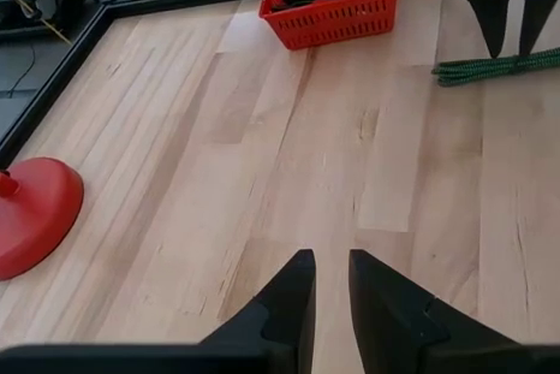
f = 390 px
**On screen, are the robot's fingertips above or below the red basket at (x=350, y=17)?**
In the image, the robot's fingertips are below the red basket at (x=350, y=17).

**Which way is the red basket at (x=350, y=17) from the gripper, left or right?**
Hmm, right.

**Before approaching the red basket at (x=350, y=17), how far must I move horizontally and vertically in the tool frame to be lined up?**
Shift 1.7 inches to the right and 3.9 inches up.

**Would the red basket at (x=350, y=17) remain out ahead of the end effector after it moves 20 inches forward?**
no

